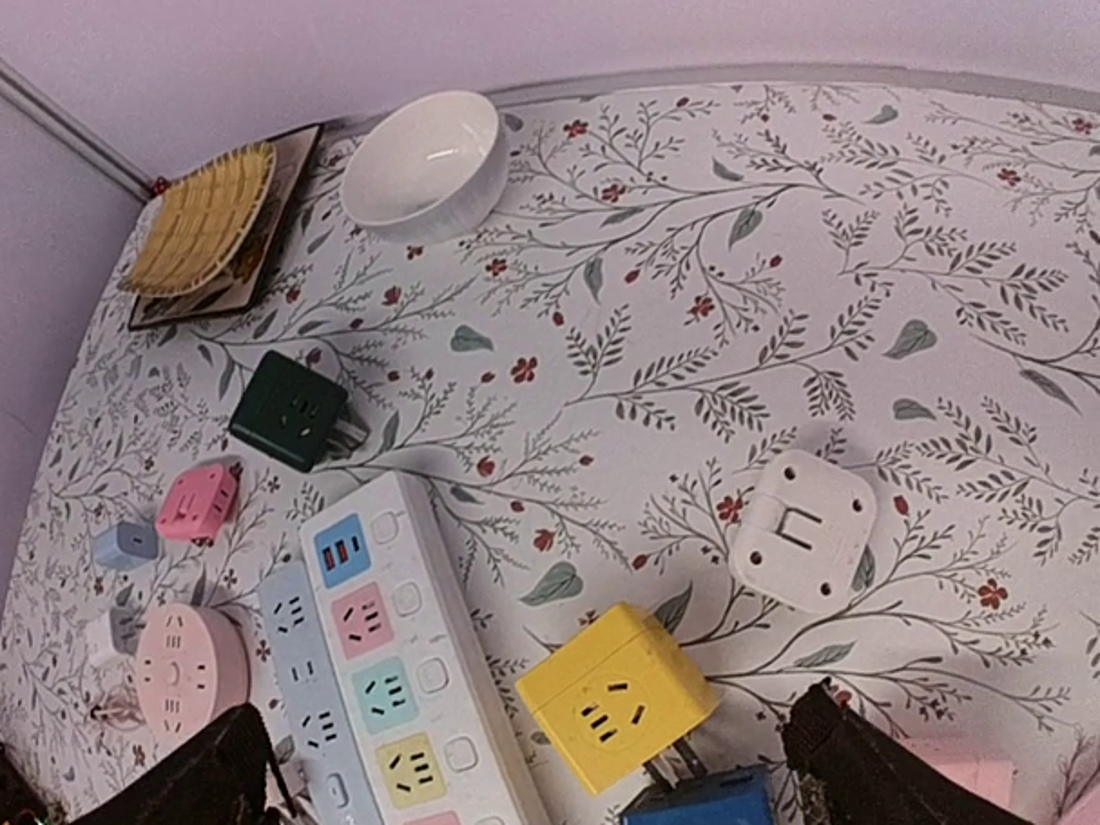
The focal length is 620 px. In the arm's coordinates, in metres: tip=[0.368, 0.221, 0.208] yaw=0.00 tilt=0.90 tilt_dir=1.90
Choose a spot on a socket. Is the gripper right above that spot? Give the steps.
Socket: at (408, 766)
Where the gripper would land: (672, 696)
Offset right in the image ≈ -0.136 m
Offset up in the image ≈ -0.036 m
Image right, in the arm's axes = (cos(yaw), sin(yaw)) = (cos(0.00), sin(0.00)) = (1.000, 0.000)
Image up, in the arm's axes = (-sin(yaw), cos(yaw)) = (0.000, 1.000)
Move = offset right × image right + offset up × image up = -0.136 × (1.000, 0.000) + (-0.036) × (0.000, 1.000) = (-0.136, -0.036) m
New position = tip + move = (0.368, 0.221) + (-0.136, -0.036) = (0.232, 0.185) m
Length of the move = √((-0.136)² + (-0.036)²) = 0.141 m
Lined up (within 0.02 m)? 0.141 ≥ 0.02, so no
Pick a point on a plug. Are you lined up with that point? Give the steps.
Plug: at (618, 693)
Where the gripper would land: (672, 696)
Offset right in the image ≈ -0.021 m
Offset up in the image ≈ 0.002 m
Image right, in the arm's axes = (cos(yaw), sin(yaw)) = (cos(0.00), sin(0.00)) = (1.000, 0.000)
Image up, in the arm's axes = (-sin(yaw), cos(yaw)) = (0.000, 1.000)
Move = offset right × image right + offset up × image up = -0.021 × (1.000, 0.000) + 0.002 × (0.000, 1.000) = (-0.021, 0.002) m
New position = tip + move = (0.368, 0.221) + (-0.021, 0.002) = (0.347, 0.223) m
Length of the move = √((-0.021)² + 0.002²) = 0.021 m
Lined up (within 0.02 m)? 0.021 ≥ 0.02, so no
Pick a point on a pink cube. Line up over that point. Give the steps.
Pink cube: at (200, 503)
Where the gripper would land: (672, 696)
Offset right in the image ≈ -0.320 m
Offset up in the image ≈ 0.120 m
Image right, in the arm's axes = (cos(yaw), sin(yaw)) = (cos(0.00), sin(0.00)) = (1.000, 0.000)
Image up, in the arm's axes = (-sin(yaw), cos(yaw)) = (0.000, 1.000)
Move = offset right × image right + offset up × image up = -0.320 × (1.000, 0.000) + 0.120 × (0.000, 1.000) = (-0.320, 0.120) m
New position = tip + move = (0.368, 0.221) + (-0.320, 0.120) = (0.048, 0.341) m
Length of the move = √((-0.320)² + 0.120²) = 0.342 m
Lined up before the move (within 0.02 m)? 0.342 ≥ 0.02, so no
